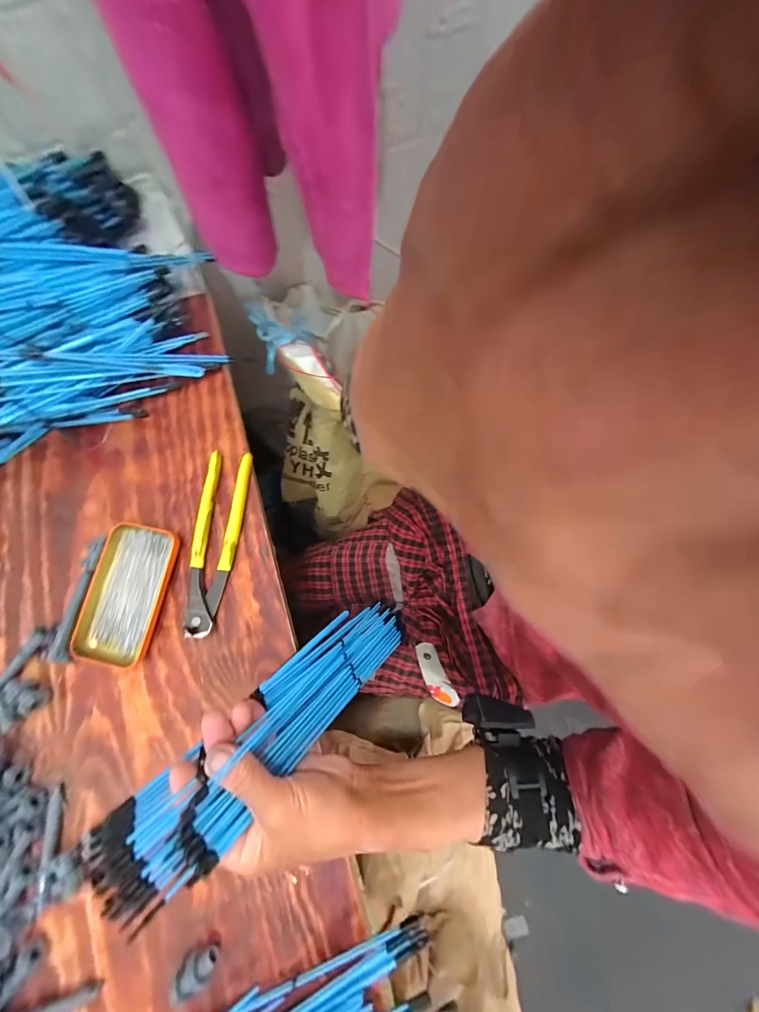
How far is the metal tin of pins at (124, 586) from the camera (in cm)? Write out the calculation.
Edges: (148, 526), (102, 663)
True size across the line of sight ≈ 15.4 cm
Apparent size = sqrt((148 - 102)^2 + (663 - 526)^2) = 145 px
Focal length ≈ 340 px
Distance from the camera = focal length * true size / apparent size = 340 * 15.4 / 145 = 36.1 cm
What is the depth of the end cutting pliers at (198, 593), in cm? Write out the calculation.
Edges: (222, 457), (187, 638)
True size across the line of sight ≈ 20.4 cm
Apparent size = sqrt((222 - 187)^2 + (638 - 457)^2) = 184 px
Distance from the camera = focal length * true size / apparent size = 340 * 20.4 / 184 = 37.7 cm
